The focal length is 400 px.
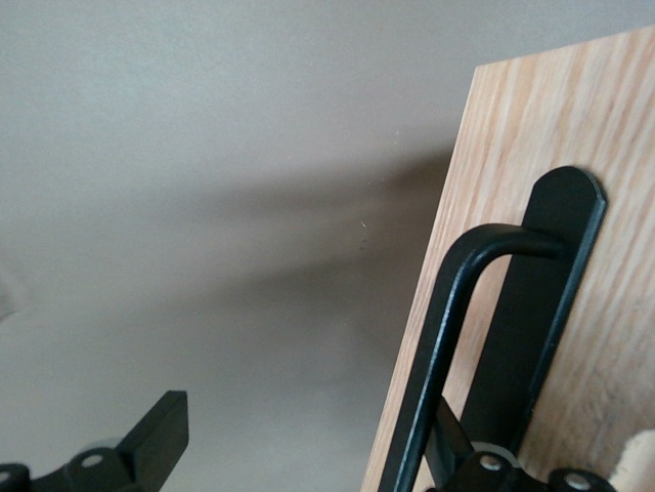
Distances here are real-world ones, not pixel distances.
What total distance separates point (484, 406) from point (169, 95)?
0.31 m

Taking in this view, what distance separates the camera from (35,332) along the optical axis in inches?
13.73

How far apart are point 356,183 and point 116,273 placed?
0.23m

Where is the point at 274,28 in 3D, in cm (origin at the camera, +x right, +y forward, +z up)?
(-4.4, 31.2, 17.6)

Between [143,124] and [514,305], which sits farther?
[143,124]

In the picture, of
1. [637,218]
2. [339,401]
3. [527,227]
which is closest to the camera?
[637,218]

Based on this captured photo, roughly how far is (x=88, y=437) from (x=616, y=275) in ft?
1.51

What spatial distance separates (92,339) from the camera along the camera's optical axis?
14.20 inches

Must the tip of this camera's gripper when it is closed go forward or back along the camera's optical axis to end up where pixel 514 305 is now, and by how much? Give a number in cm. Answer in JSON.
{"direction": "back", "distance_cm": 1.8}

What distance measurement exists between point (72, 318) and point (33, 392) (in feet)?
0.28

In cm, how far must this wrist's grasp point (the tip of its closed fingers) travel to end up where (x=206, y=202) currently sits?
22.5

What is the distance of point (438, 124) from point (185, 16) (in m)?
0.23

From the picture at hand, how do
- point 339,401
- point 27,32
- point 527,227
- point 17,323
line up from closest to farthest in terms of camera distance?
point 527,227 < point 27,32 < point 17,323 < point 339,401

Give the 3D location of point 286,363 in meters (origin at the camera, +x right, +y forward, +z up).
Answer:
(-0.045, 0.407, -0.114)

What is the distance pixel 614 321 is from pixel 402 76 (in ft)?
0.93

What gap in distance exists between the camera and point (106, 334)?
0.36 meters

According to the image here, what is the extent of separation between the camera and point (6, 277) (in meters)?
0.33

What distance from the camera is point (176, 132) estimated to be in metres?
0.32

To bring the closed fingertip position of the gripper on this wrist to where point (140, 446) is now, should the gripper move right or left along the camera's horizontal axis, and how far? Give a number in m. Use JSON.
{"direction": "left", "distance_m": 0.042}

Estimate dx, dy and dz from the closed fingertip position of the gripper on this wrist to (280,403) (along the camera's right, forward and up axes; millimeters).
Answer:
(-40, 257, -109)

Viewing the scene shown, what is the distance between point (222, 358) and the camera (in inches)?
15.40

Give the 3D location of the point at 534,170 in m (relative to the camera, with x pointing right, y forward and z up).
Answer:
(0.077, 0.149, 0.031)

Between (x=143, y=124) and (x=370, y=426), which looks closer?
(x=143, y=124)

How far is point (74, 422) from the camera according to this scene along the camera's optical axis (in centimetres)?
38.3

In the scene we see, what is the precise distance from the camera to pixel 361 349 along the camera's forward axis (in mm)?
419

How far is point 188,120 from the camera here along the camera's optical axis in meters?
0.32

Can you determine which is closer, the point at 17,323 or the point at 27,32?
the point at 27,32
